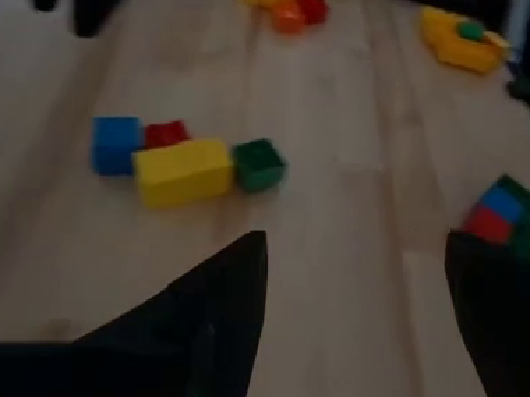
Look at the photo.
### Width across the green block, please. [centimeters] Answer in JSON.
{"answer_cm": 3.8}

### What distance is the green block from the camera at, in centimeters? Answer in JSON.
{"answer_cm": 33.5}

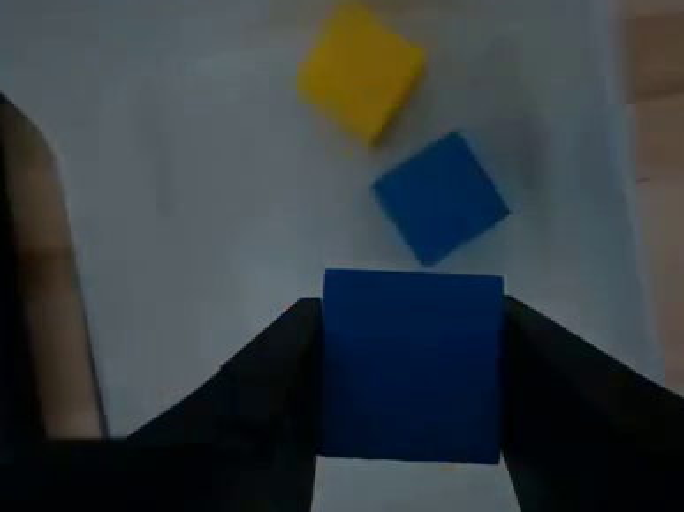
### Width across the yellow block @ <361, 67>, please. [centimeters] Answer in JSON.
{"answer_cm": 3.3}

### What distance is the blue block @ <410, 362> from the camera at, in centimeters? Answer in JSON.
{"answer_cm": 9.2}

